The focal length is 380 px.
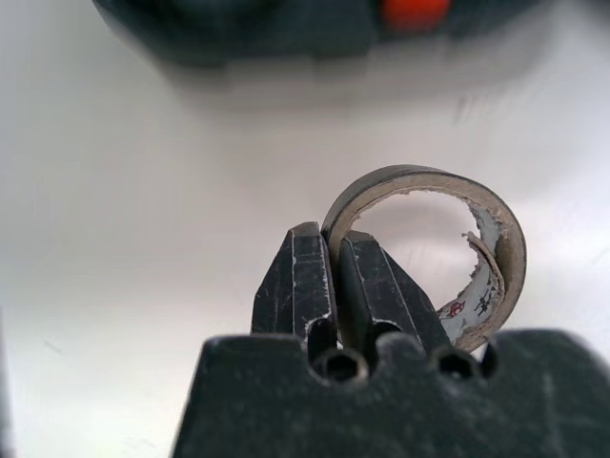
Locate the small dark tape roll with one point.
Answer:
(448,243)

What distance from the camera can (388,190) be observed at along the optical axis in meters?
0.100

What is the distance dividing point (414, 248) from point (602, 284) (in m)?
0.073

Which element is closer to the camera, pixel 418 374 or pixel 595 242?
pixel 418 374

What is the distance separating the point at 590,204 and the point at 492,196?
0.055 m

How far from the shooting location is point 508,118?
0.126 meters

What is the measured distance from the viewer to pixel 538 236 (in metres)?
0.122

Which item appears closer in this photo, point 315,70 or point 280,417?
point 280,417

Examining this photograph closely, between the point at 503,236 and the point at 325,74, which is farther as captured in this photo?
the point at 325,74

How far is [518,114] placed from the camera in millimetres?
126

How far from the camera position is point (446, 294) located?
112 millimetres

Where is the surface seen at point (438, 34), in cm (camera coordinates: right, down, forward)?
(4.6, -6.4, 12.3)

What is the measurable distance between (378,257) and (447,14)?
0.083 meters

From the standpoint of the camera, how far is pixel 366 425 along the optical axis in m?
0.046

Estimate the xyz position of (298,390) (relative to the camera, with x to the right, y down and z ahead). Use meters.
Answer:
(0.000, 0.022, 0.050)

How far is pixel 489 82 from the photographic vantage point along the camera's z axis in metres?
0.126

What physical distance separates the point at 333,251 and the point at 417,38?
0.079 m

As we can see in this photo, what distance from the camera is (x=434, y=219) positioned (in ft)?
0.355
